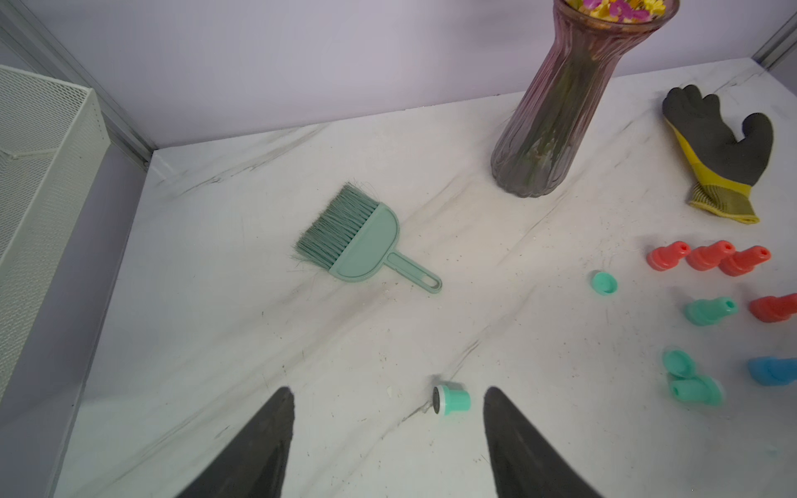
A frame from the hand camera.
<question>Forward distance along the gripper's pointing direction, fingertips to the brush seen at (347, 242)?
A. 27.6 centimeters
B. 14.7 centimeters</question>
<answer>A. 27.6 centimeters</answer>
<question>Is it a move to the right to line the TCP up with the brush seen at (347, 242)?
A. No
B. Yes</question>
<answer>A. No</answer>
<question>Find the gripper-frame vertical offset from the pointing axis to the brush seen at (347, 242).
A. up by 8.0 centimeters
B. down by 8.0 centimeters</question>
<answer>B. down by 8.0 centimeters</answer>
